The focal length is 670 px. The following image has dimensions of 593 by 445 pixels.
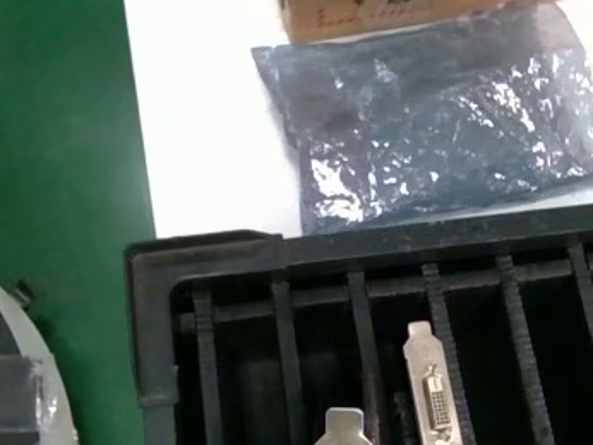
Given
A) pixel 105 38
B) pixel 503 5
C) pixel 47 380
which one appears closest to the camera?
pixel 503 5

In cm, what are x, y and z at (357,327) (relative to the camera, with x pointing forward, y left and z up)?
(33.8, -3.1, -5.4)

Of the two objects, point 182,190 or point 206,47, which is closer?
point 182,190

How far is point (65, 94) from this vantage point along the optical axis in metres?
1.32

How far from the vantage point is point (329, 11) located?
1.690ft

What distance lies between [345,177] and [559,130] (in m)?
0.16

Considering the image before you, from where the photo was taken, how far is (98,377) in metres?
1.12

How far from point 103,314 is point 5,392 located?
11.72 inches

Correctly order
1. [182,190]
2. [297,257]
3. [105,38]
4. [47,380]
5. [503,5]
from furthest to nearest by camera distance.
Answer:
[105,38], [47,380], [503,5], [182,190], [297,257]

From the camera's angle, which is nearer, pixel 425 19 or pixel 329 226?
pixel 329 226

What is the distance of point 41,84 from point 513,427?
121.7 cm

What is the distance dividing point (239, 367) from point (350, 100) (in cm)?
20.6

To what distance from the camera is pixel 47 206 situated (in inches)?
48.50

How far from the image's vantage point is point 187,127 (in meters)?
0.52

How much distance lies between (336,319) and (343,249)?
52 millimetres

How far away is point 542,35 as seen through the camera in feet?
1.65

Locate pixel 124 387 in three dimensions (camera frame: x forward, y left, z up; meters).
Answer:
(1.110, 0.287, -0.277)

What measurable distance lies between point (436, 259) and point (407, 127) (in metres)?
0.16

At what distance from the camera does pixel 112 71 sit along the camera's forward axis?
1.34 meters

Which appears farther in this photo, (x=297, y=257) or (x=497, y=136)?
(x=497, y=136)

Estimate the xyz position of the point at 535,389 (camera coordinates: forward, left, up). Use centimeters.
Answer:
(32.5, -11.8, -8.3)

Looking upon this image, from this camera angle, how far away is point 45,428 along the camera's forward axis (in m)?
0.87

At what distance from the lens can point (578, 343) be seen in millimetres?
350
